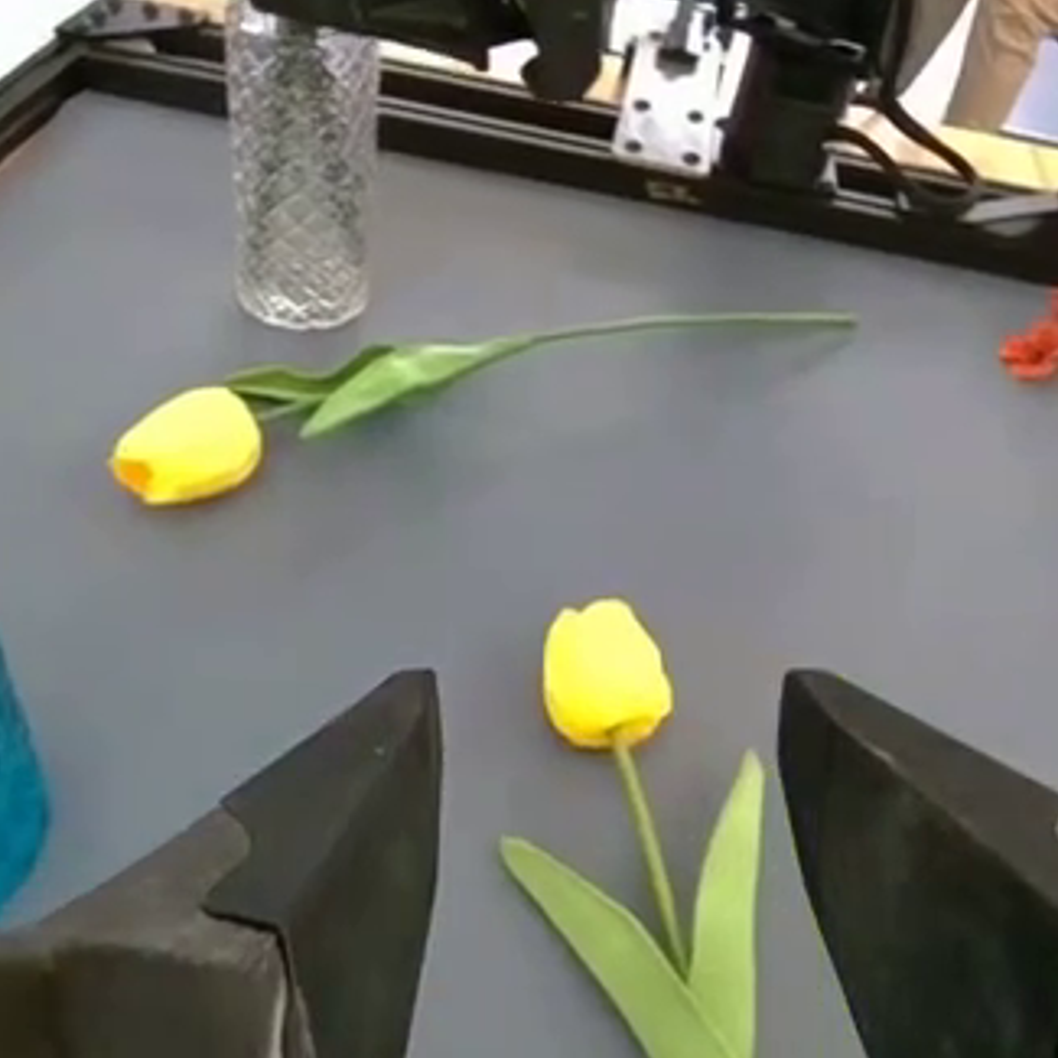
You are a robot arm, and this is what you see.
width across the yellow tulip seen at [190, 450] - 4.6 cm.
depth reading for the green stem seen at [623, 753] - 29.3 cm.
